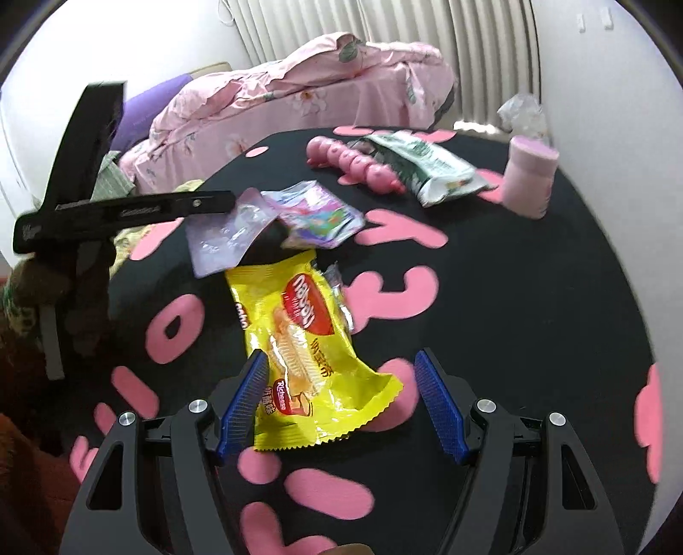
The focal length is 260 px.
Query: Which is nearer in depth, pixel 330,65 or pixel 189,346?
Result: Pixel 189,346.
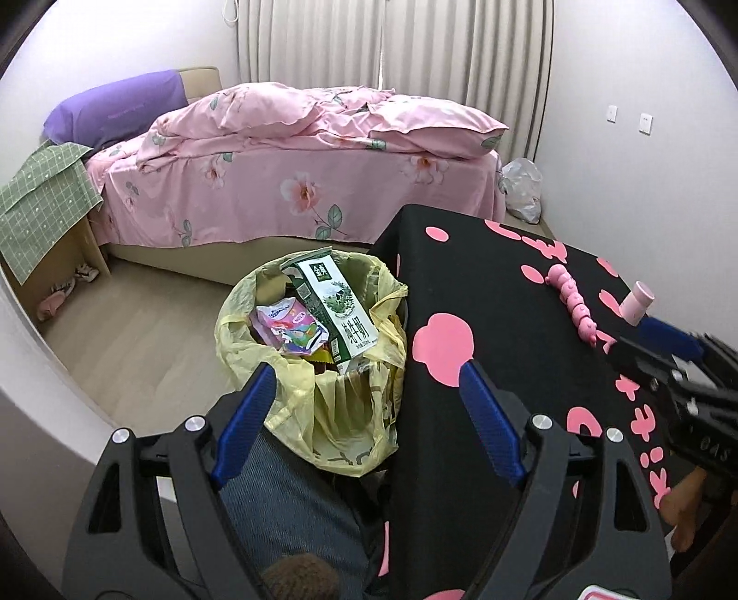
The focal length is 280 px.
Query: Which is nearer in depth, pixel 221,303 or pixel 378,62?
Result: Pixel 221,303.
